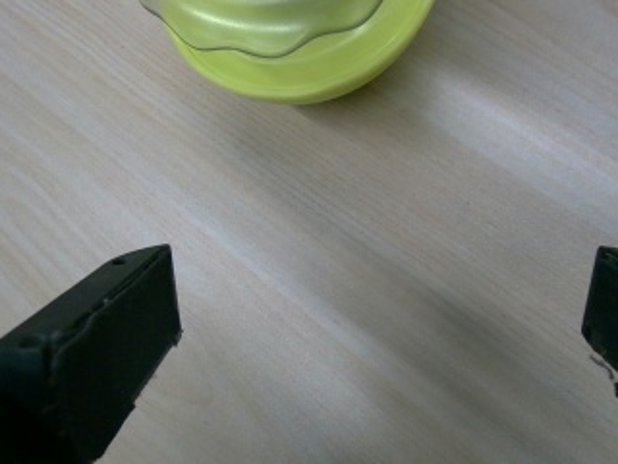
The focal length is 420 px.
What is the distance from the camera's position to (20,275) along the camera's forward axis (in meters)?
0.187

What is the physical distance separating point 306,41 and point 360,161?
0.173 feet

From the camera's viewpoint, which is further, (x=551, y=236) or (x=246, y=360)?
(x=246, y=360)

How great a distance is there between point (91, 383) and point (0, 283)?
6.23 inches

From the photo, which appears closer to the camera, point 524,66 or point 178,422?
point 524,66

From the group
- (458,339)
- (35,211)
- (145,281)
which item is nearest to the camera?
(145,281)

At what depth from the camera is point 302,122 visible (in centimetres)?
15.9

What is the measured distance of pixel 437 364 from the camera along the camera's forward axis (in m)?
0.137

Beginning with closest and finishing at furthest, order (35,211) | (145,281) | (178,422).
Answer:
(145,281) < (178,422) < (35,211)

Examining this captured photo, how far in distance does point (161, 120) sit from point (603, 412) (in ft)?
0.622

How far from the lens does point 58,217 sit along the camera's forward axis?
0.606 feet

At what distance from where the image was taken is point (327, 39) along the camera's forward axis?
4.30 inches

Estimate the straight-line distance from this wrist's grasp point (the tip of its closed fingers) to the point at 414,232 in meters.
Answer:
0.038

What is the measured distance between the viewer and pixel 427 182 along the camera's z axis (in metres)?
0.144

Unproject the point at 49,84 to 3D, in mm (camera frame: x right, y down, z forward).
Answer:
(-114, -65, 194)

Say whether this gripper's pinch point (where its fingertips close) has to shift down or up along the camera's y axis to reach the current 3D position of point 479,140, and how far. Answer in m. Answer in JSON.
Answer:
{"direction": "up", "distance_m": 0.038}

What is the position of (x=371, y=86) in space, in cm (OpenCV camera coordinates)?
(2.3, -5.4, 15.3)

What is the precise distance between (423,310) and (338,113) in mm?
78

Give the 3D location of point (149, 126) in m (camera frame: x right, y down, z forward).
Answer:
(-0.065, -0.043, 0.177)

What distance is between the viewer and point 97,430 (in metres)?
0.067

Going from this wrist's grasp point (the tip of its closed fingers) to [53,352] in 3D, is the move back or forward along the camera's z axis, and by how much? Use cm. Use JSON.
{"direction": "back", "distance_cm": 5.2}

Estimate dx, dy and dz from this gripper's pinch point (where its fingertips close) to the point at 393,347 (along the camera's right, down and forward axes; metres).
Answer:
(0.011, 0.033, 0.031)

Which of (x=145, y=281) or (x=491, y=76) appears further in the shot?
(x=491, y=76)

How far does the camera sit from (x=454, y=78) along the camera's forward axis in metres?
0.145

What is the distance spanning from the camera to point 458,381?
0.442ft

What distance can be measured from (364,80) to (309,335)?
8.7cm

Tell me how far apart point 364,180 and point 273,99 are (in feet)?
0.153
